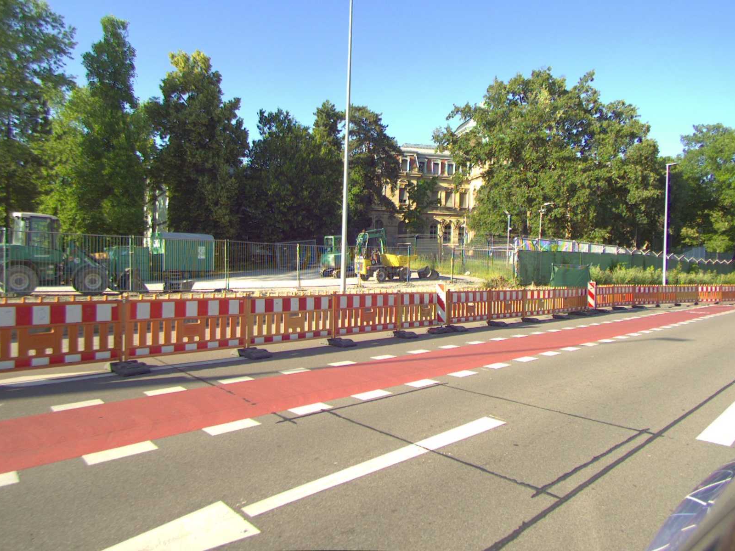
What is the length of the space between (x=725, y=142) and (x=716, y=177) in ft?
13.7

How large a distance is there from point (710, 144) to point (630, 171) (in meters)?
26.1

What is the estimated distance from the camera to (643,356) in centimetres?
878

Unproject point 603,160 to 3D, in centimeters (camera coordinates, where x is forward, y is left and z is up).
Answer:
(4682, -2492, 1113)

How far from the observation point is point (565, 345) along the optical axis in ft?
32.7

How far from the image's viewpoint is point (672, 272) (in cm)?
3311

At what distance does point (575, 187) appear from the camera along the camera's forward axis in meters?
44.8

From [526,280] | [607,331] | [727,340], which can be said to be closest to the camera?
[727,340]

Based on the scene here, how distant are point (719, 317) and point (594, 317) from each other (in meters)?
4.21

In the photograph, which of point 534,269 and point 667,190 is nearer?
point 534,269

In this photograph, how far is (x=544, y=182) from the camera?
48561 millimetres

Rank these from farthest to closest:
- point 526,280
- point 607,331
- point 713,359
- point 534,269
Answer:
point 534,269 > point 526,280 > point 607,331 > point 713,359

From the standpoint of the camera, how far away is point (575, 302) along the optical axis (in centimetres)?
1860

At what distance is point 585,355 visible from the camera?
875cm

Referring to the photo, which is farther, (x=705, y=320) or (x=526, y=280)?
(x=526, y=280)

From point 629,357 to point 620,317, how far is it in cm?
880

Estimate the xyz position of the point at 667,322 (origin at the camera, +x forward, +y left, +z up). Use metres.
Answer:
(15.12, -10.01, -1.44)

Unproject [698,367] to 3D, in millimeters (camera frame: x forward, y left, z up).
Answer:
(7738, -5598, -1444)

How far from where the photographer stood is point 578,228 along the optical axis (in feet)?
152

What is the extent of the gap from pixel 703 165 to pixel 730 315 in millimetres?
56205

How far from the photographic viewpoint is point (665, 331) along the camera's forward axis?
12.6 m

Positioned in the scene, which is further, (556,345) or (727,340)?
(727,340)

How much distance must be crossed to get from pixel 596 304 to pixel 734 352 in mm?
10529
